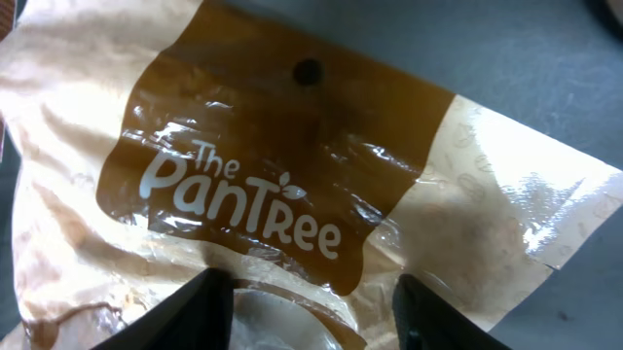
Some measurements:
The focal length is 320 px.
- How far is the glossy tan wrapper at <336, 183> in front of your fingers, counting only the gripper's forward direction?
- 0.5 cm forward.
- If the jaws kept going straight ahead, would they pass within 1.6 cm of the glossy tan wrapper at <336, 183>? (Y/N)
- N
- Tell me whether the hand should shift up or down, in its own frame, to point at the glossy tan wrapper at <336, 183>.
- Up.
